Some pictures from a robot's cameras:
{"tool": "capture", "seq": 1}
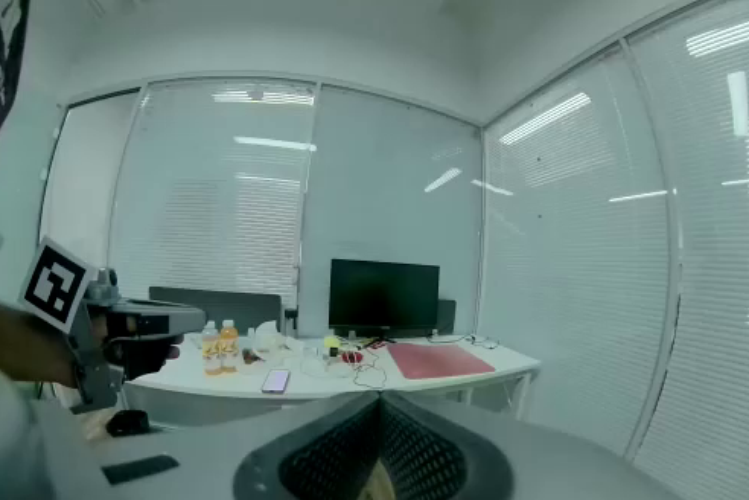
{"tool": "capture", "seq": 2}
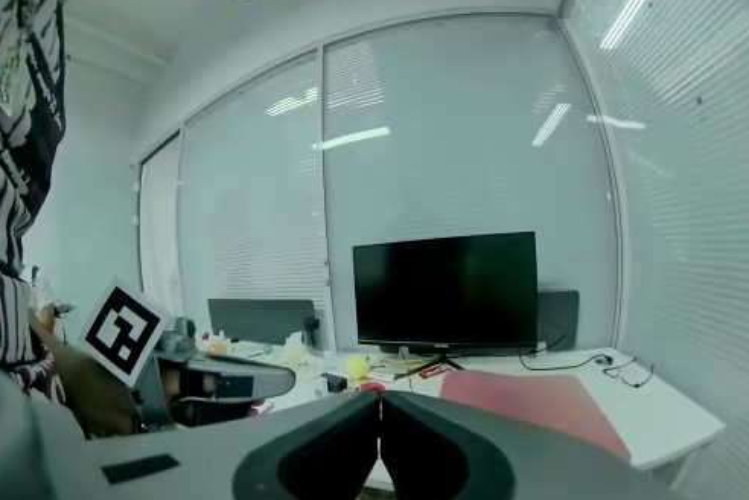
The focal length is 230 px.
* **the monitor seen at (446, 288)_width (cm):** 37.9
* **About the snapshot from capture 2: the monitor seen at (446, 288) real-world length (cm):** 60.3
